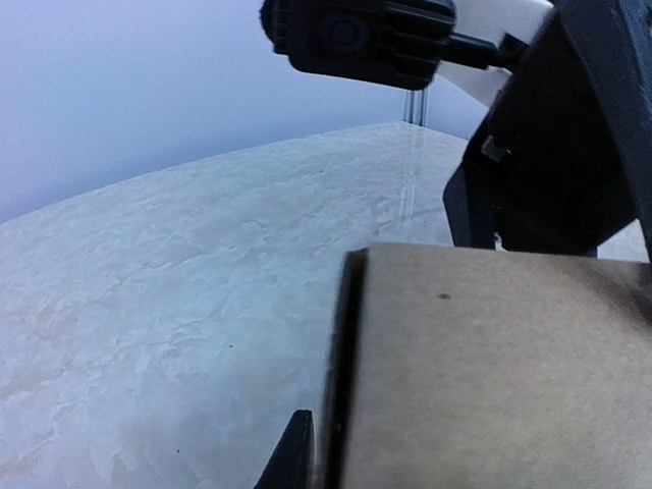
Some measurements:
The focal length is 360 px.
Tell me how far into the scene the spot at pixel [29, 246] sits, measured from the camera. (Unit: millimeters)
252
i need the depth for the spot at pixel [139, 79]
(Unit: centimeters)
35.0
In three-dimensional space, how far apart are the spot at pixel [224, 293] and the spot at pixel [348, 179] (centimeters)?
19.9
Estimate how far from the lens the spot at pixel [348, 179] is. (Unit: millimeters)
362
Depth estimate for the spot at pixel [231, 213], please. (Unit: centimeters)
29.8
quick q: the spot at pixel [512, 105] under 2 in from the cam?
no
